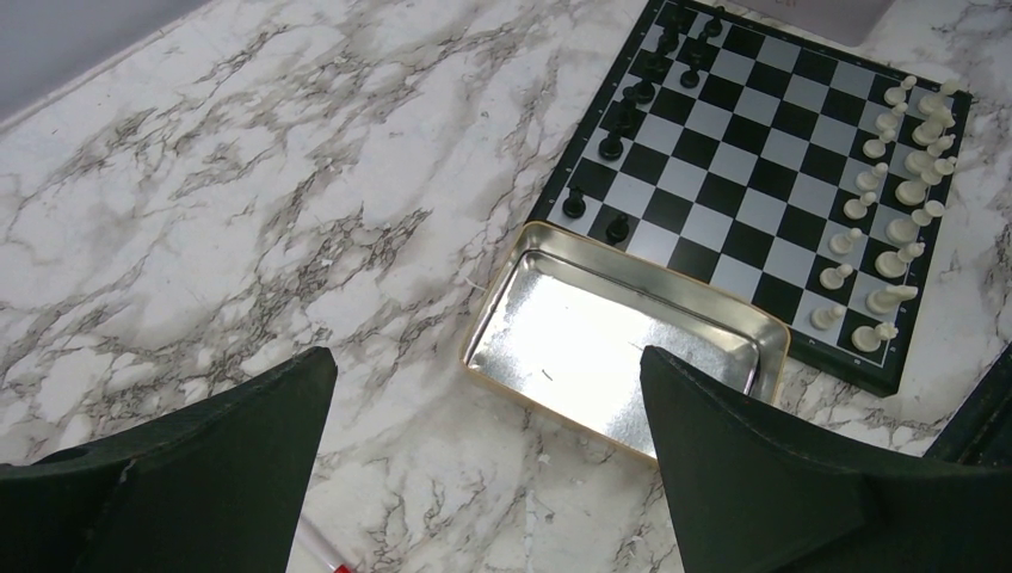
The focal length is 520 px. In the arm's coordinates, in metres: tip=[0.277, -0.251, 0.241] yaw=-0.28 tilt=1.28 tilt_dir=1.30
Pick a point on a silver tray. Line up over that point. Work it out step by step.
Silver tray: pixel (585, 305)
Where the gripper would land: (508, 448)
Error right in the image ~ 0.057 m
Error up in the image ~ 0.102 m
Image right, in the arm's axes = (cos(yaw), sin(yaw)) = (cos(-0.28), sin(-0.28)) = (0.961, -0.276)
Image up, in the arm's axes = (-sin(yaw), cos(yaw)) = (0.276, 0.961)
Move = error right * image right + error up * image up = 0.057 * (0.961, -0.276) + 0.102 * (0.276, 0.961) = (0.083, 0.082) m
Goal = tip + move = (0.277, -0.251) + (0.083, 0.082) = (0.360, -0.169) m
Length of the move = sqrt(0.083**2 + 0.082**2) = 0.117 m
Already lined up (within 0.02 m)? 0.117 >= 0.02, so no
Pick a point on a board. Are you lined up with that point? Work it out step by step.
Board: pixel (728, 179)
Where the gripper would land: (508, 448)
Error right in the image ~ 0.175 m
Error up in the image ~ 0.200 m
Image right, in the arm's axes = (cos(yaw), sin(yaw)) = (cos(-0.28), sin(-0.28)) = (0.961, -0.276)
Image up, in the arm's axes = (-sin(yaw), cos(yaw)) = (0.276, 0.961)
Move = error right * image right + error up * image up = 0.175 * (0.961, -0.276) + 0.200 * (0.276, 0.961) = (0.223, 0.144) m
Goal = tip + move = (0.277, -0.251) + (0.223, 0.144) = (0.500, -0.107) m
Length of the move = sqrt(0.223**2 + 0.144**2) = 0.265 m
Lined up (within 0.02 m)? 0.265 >= 0.02, so no
